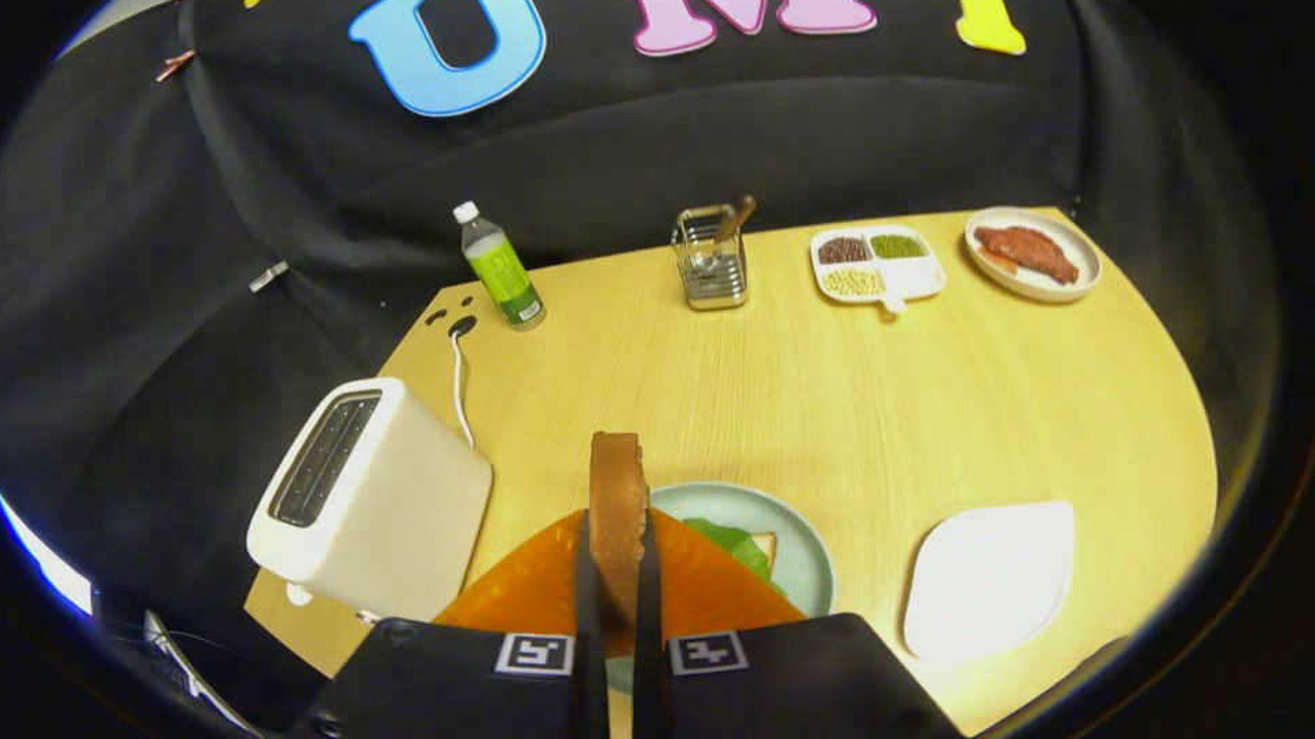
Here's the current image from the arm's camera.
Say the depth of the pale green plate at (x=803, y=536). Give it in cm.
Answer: The depth is 28.2 cm.
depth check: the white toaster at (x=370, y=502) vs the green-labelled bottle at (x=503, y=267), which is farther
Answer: The green-labelled bottle sits farther back.
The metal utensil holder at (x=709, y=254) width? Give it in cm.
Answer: I'd estimate 8.3 cm.
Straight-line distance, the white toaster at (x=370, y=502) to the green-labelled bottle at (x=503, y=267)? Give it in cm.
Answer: Straight line: 41.7 cm.
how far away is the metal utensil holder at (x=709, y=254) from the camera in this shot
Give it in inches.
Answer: Its depth is about 19.9 in.
